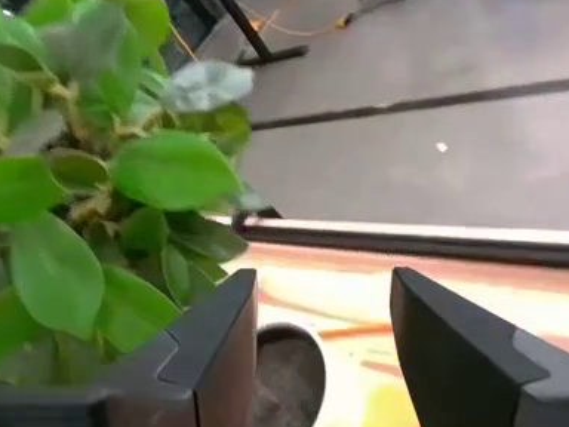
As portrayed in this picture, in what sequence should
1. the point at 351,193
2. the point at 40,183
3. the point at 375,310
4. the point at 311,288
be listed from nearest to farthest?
the point at 40,183
the point at 375,310
the point at 311,288
the point at 351,193

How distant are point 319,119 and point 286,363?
2.328 metres

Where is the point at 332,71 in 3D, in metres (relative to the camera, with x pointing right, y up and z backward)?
(0.293, 0.863, -2.914)

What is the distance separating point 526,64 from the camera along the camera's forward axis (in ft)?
6.616

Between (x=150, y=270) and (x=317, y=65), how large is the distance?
10.015 ft

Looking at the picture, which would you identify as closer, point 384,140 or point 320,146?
point 384,140

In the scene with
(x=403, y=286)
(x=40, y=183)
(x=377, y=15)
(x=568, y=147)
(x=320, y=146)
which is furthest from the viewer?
(x=377, y=15)

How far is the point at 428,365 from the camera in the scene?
0.084 metres

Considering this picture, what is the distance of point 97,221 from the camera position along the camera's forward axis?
0.536 ft

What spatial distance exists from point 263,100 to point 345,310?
2748mm

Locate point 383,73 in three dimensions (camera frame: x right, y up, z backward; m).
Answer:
(0.532, 0.758, -2.584)

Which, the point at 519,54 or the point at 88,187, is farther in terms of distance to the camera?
the point at 519,54

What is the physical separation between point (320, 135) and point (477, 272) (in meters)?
2.056

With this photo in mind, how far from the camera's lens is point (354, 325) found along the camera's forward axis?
1.829 ft

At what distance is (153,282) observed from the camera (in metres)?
0.174

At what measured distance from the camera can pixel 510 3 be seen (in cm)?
236.8

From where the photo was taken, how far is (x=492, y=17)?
2372mm

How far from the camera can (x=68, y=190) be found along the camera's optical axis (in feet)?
0.501

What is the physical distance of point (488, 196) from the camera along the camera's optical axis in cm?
168.7

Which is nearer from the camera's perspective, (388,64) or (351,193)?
(351,193)

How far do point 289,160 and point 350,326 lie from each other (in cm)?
201.2

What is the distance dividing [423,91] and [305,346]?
2107mm

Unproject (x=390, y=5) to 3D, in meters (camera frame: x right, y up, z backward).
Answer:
(0.686, 1.350, -3.080)
